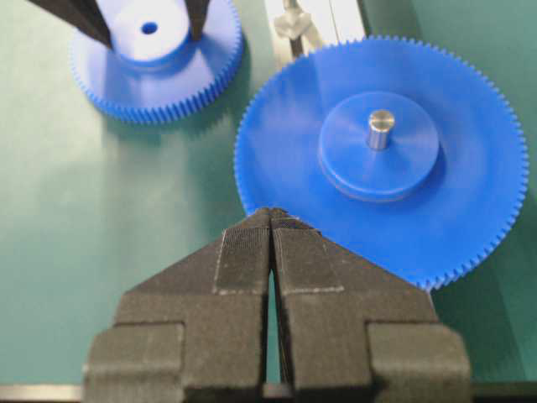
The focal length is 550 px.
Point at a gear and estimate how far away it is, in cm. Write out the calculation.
Location: (425, 203)
Edge pixels: (258, 94), (520, 206)
Size in the image = √((520 − 258)² + (206 − 94)²) = 285 px
Physical size ≈ 14.3 cm
Depth = focal length × physical size ÷ size in the image = 550 × 14.3 ÷ 285 = 27.6 cm
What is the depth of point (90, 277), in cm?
31.3
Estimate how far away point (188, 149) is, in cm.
33.8
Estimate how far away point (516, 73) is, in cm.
33.0
